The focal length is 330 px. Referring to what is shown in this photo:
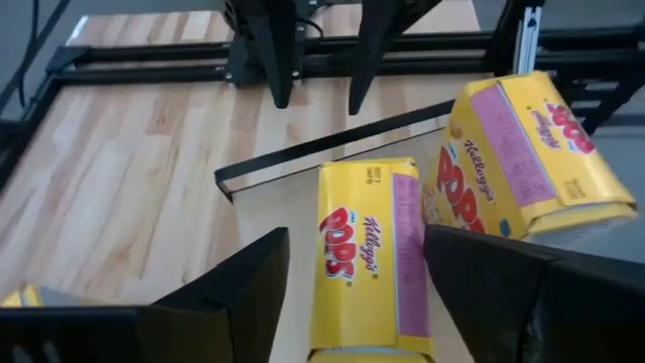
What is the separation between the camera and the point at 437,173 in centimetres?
19.9

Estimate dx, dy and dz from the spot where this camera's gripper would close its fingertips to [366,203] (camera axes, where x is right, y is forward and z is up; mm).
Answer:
(4, 4, 12)

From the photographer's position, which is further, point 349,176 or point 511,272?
point 349,176

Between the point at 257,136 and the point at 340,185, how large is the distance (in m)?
0.389

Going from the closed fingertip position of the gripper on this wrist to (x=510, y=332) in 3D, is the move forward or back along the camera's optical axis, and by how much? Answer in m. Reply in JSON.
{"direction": "back", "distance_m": 0.045}

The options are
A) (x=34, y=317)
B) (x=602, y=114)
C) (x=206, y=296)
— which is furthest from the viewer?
(x=602, y=114)

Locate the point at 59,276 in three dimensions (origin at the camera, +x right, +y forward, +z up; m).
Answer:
(-0.328, 0.399, -0.114)

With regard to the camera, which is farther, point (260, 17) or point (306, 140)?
point (306, 140)

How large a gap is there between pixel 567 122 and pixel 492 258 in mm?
86

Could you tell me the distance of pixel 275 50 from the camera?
0.681 feet

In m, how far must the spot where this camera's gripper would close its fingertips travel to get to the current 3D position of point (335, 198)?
0.017

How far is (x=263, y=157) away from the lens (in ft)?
0.802

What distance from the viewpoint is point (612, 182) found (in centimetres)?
11.6

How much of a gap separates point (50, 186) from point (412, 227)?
551 mm

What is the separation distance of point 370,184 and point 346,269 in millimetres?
32

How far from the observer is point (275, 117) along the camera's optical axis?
1.647 feet

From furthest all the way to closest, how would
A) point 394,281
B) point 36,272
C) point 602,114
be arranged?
1. point 602,114
2. point 36,272
3. point 394,281

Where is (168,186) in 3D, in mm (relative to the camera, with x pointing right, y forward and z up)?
(-217, 451, -2)

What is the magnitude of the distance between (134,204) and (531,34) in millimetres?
574

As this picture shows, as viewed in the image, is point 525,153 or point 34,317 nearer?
point 34,317

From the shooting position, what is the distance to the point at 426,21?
57.2cm

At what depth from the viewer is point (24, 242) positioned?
42.2 centimetres

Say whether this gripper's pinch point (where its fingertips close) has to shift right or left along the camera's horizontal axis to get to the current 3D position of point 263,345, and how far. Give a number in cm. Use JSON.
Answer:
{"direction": "left", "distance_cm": 2.5}

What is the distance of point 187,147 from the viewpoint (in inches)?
18.98

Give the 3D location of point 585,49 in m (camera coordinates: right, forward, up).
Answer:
(0.407, 0.505, 0.210)

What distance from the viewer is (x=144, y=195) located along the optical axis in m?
0.446
